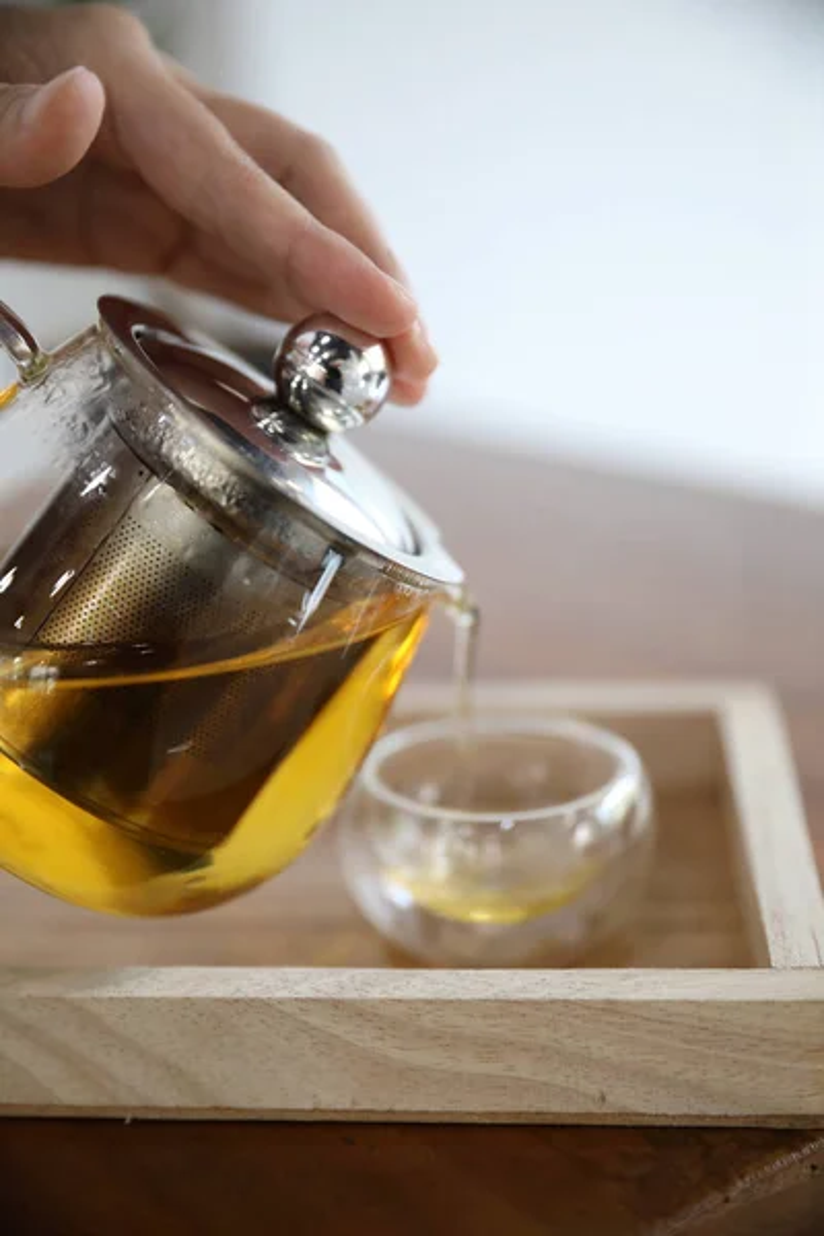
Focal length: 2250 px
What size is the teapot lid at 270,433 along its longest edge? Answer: About 8.9 centimetres.
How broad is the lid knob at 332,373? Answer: About 2.5 centimetres.
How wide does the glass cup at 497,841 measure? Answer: About 7.2 centimetres.
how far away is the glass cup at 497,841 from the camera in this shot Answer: About 51.6 centimetres.
